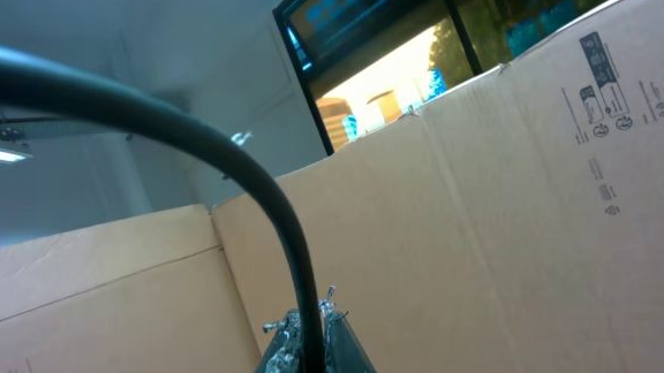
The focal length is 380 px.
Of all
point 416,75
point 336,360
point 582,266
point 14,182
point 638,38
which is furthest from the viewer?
point 14,182

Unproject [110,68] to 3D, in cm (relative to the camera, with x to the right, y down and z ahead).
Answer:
(-225.5, -120.1, 374.3)

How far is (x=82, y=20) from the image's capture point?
119.54 inches

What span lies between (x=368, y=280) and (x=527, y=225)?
32.3 centimetres

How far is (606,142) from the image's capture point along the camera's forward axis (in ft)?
1.558

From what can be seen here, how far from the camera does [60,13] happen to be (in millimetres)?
2892

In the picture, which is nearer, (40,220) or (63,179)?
(40,220)

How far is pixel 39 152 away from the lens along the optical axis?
3.256 m

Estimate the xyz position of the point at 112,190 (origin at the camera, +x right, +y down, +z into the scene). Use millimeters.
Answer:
(-2127, 39, 3560)

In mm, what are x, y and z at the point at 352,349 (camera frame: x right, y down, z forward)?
(4, 31, 70)

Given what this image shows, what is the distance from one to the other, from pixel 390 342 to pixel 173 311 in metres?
0.574

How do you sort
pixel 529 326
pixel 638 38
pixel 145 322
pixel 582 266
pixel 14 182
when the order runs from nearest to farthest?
pixel 638 38, pixel 582 266, pixel 529 326, pixel 145 322, pixel 14 182

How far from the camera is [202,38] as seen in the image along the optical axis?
3.367 meters

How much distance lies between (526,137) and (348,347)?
0.543 m

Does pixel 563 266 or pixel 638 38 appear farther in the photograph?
pixel 563 266

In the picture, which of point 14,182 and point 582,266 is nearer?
point 582,266

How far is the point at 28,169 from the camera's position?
3.146 metres

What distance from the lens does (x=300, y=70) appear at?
3.123m

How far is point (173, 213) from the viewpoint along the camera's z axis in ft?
3.547

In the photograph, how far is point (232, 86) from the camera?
3448mm

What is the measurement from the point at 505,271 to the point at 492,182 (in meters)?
0.141

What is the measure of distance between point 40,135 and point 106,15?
4.090 ft

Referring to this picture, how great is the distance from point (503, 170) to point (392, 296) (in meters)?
0.319
